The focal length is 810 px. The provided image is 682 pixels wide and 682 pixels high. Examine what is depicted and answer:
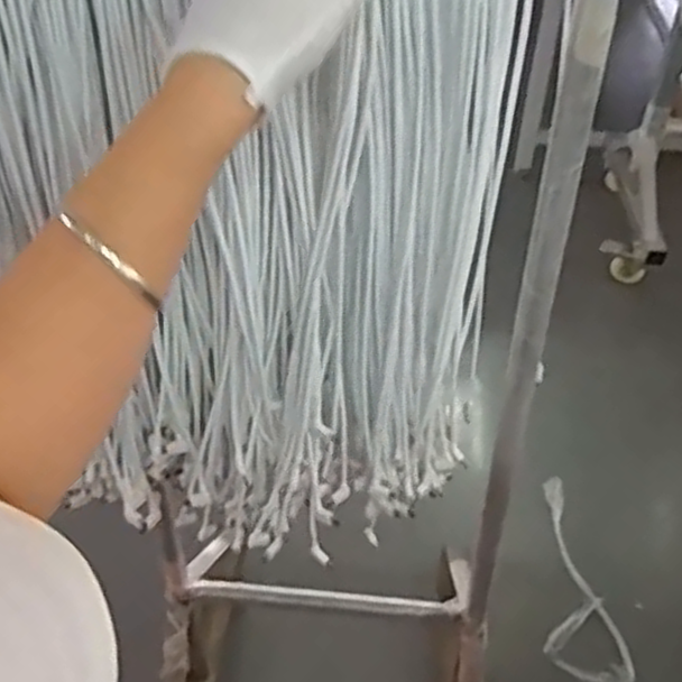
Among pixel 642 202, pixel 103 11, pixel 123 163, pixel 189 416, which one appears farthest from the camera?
pixel 642 202

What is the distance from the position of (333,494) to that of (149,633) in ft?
1.456

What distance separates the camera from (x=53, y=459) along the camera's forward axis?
34.4cm

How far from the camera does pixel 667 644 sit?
1339 millimetres

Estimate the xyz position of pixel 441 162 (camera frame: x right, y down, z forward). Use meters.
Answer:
(0.062, -0.114, 0.511)

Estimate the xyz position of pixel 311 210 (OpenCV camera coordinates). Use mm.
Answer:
(-20, -85, 516)

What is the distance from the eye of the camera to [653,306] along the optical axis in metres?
1.972

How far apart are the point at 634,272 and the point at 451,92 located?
4.920ft

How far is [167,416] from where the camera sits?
0.642 meters

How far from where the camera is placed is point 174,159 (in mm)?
332

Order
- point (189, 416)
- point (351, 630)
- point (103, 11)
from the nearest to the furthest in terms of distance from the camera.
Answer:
point (103, 11)
point (189, 416)
point (351, 630)

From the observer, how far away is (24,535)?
10.86 inches

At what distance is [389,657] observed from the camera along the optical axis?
1.197 metres

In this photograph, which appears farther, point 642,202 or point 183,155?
point 642,202

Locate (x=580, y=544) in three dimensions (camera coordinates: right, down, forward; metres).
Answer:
(0.433, 0.367, 1.525)

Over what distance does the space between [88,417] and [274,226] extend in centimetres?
21.5

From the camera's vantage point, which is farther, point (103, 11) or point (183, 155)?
point (103, 11)

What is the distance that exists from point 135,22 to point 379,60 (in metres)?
0.138

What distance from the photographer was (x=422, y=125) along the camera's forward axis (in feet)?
1.605

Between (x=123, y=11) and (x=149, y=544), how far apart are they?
724 mm

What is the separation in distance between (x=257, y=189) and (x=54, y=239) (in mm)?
188

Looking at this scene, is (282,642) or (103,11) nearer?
(103,11)

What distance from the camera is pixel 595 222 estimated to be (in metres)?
2.191
